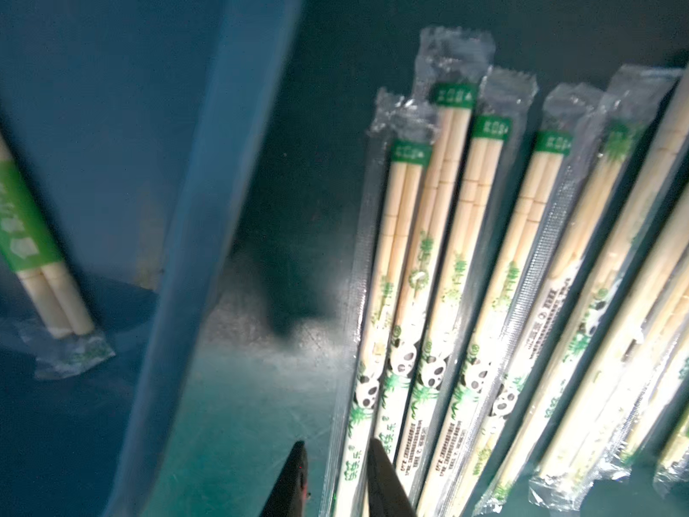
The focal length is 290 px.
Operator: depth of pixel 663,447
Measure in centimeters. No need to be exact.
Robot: 17 cm
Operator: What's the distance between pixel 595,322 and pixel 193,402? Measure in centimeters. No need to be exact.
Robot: 18 cm
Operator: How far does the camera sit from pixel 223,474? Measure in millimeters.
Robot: 140 mm
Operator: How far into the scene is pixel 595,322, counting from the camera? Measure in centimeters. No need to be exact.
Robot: 13 cm
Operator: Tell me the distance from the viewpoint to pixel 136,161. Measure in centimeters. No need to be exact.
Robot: 9 cm
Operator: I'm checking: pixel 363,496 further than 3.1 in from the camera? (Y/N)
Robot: Y
